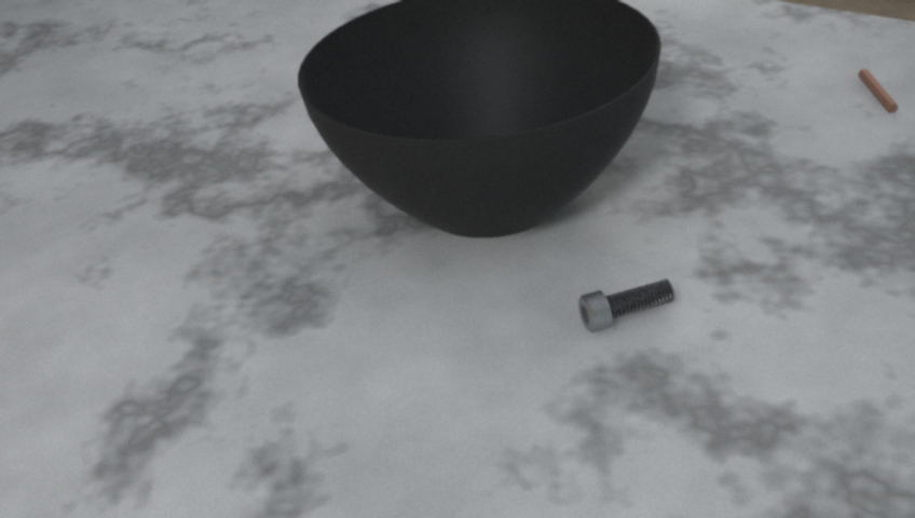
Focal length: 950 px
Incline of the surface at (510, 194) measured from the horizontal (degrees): 63
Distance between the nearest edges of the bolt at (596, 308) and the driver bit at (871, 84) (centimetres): 15.3
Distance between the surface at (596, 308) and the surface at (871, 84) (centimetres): 19.5
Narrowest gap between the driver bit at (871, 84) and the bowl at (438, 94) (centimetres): 11.5
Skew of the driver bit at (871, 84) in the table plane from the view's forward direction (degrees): 3
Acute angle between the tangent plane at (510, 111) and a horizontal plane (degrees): 50
